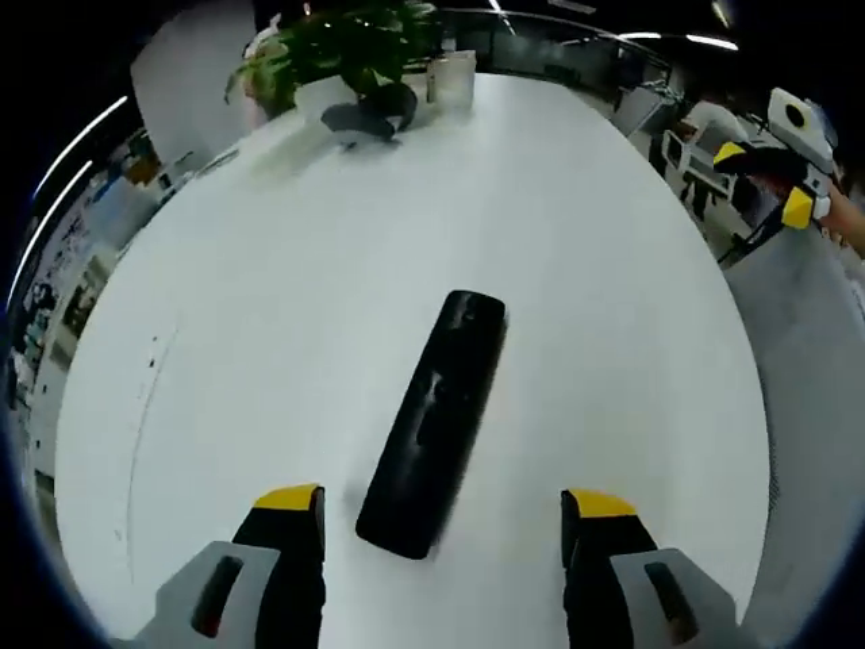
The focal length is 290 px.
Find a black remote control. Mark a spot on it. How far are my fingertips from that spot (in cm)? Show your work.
Where the fingertips would meet: at (441, 457), depth ≈ 12.4 cm
Black remote control: at (425, 456), depth ≈ 13.0 cm
Forward = object depth - fingertip depth = 13.0 - 12.4 = 0.6 cm
Right of the fingertips ≈ -0.8 cm
Down from the fingertips ≈ 0.2 cm
Straight-line distance = √(forward² + right² + down²) = √(0.6² + (-0.8)² + 0.2²) = 1.0 cm
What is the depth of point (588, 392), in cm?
15.8
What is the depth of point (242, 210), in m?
0.28
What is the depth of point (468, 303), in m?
0.17
